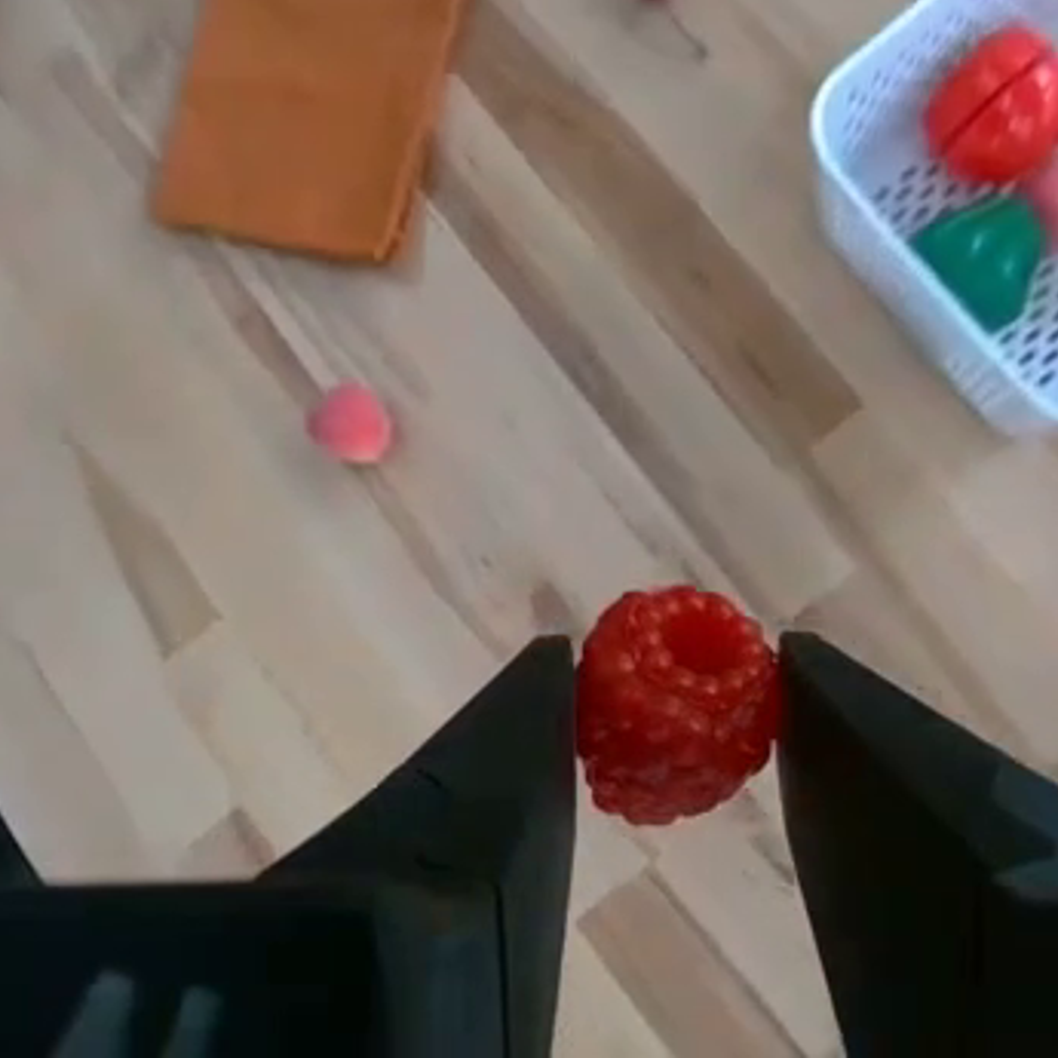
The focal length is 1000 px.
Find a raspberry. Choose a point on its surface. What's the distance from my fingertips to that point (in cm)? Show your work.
Where the fingertips would meet: pixel (690, 679), depth ≈ 10.9 cm
Raspberry: pixel (673, 700), depth ≈ 9.6 cm
Ahead = object depth − fingertip depth = 9.6 − 10.9 = -1.3 cm
Right of the fingertips ≈ -0.3 cm
Down from the fingertips ≈ 0.0 cm
Total distance = √(ahead² + right² + down²) = √((-1.3)² + (-0.3)² + 0.0²) = 1.3 cm
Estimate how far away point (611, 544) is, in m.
0.410
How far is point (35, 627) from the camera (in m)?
0.441
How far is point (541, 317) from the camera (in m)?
0.423
